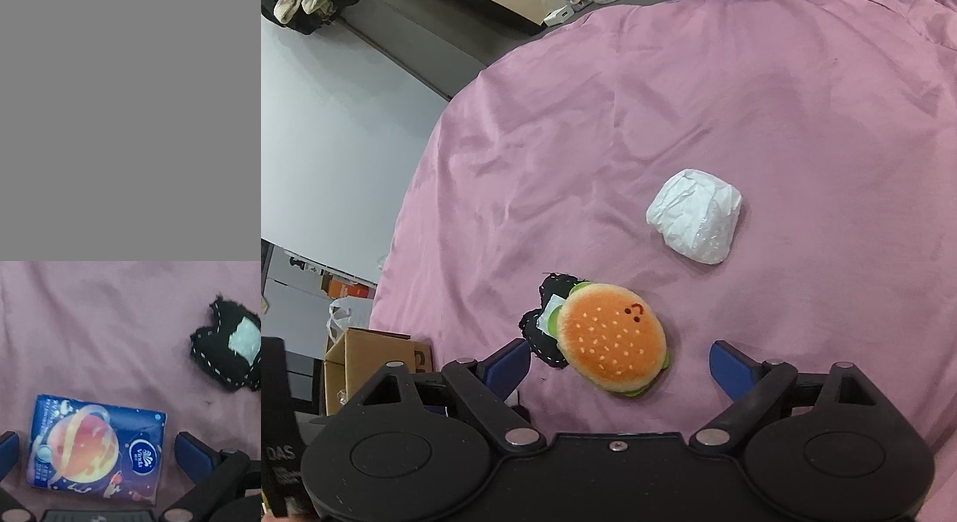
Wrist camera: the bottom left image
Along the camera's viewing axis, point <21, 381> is 16.1 centimeters out.
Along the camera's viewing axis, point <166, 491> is 15.9 centimeters out.
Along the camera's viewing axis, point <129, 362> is 16.9 centimeters out.
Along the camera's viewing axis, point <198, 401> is 16.7 centimeters out.
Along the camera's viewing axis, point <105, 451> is 14.1 centimeters out.
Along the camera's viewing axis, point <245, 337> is 15.9 centimeters out.
